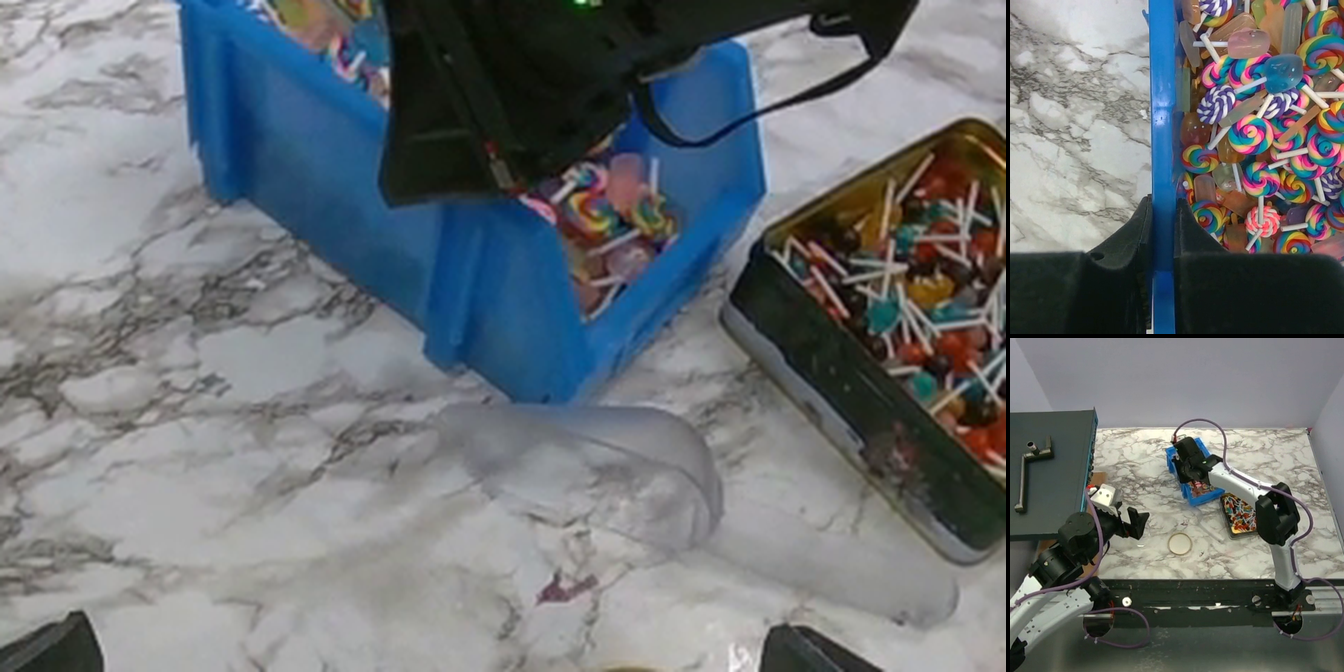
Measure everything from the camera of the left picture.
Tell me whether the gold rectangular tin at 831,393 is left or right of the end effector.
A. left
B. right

B

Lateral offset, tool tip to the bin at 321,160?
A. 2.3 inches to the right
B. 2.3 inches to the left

B

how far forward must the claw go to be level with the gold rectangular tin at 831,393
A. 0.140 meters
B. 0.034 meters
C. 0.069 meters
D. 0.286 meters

D

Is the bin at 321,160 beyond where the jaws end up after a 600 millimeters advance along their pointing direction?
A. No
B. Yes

A

